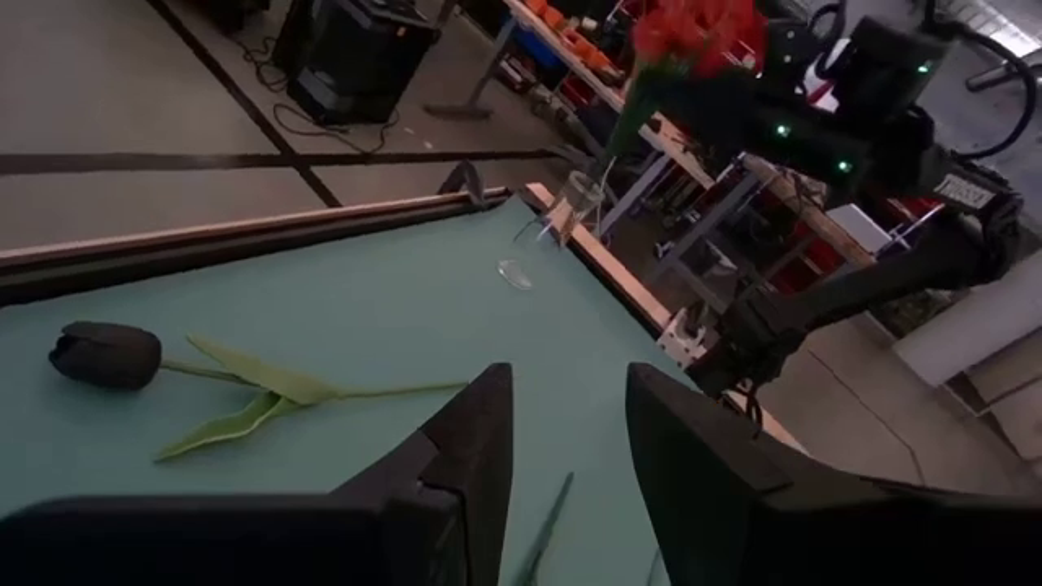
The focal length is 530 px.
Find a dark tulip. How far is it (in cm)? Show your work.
Location: (106, 355)
Opposite edges: (102, 386), (108, 324)
Size in the image = sqrt((108 - 102)**2 + (386 - 324)**2) = 62 px
Real size ~ 3.3 cm
Depth = focal length * real size / size in the image = 530 * 3.3 / 62 = 28.2 cm
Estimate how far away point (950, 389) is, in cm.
531.2
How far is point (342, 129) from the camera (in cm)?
238.7
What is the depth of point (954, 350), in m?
4.77
